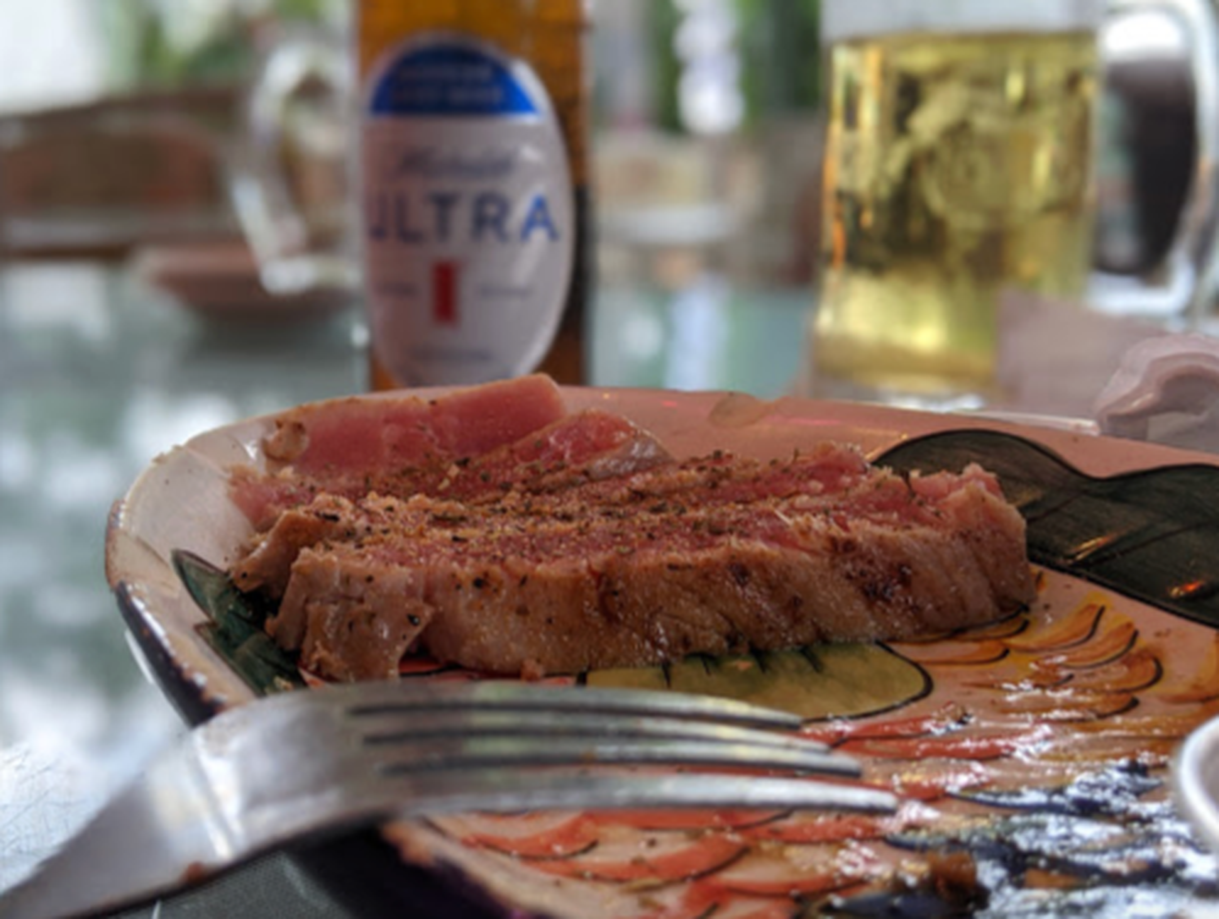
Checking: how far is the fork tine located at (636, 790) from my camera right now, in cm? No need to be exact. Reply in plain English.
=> Around 23 cm.
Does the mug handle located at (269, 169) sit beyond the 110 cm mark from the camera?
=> No
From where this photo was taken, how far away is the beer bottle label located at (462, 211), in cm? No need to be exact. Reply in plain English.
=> 46 cm or so.
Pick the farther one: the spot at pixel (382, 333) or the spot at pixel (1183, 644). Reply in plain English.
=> The spot at pixel (382, 333) is the farther one.
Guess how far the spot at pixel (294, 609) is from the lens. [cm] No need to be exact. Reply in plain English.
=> It's roughly 29 cm from the lens.
